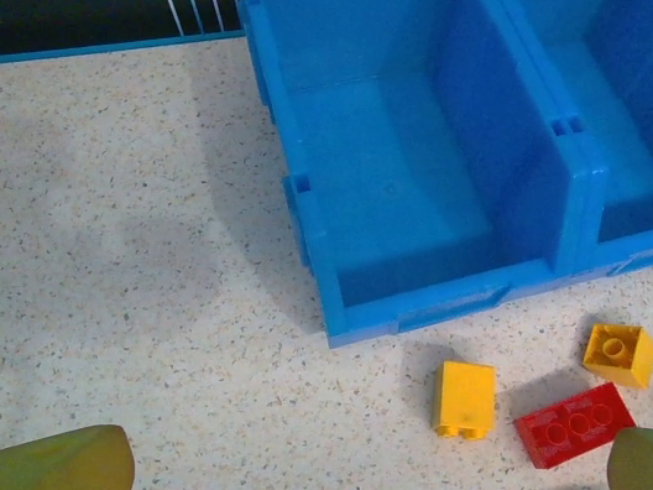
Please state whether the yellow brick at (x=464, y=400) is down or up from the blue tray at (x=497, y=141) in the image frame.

Down.

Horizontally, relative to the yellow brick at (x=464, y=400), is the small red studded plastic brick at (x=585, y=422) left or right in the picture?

Right.

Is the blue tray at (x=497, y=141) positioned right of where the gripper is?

Yes.

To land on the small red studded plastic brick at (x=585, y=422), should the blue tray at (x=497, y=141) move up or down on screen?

Down.

